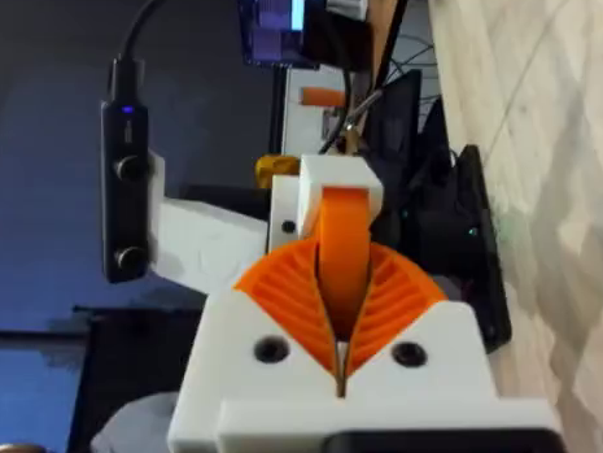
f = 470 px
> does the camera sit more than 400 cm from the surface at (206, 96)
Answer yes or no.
No.
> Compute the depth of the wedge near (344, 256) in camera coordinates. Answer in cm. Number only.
14.9
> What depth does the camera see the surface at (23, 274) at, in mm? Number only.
1523
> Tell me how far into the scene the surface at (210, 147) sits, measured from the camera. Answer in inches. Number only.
66.7
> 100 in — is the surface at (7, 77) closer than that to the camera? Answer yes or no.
Yes.
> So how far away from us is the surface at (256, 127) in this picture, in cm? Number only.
172.3
